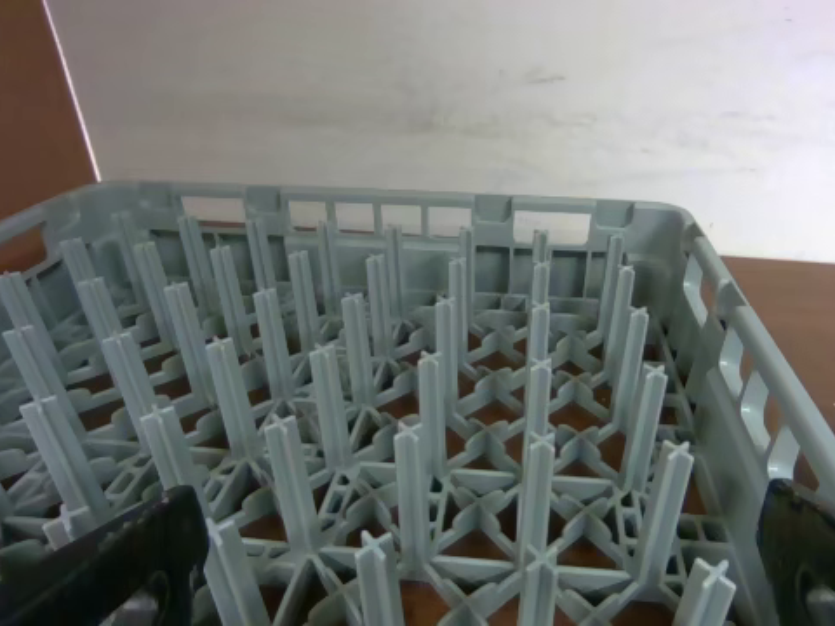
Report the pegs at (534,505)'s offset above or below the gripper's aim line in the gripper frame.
0.104 meters down.
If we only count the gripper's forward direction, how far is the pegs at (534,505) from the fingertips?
0.106 meters.
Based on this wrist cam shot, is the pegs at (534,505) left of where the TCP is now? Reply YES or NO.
NO.
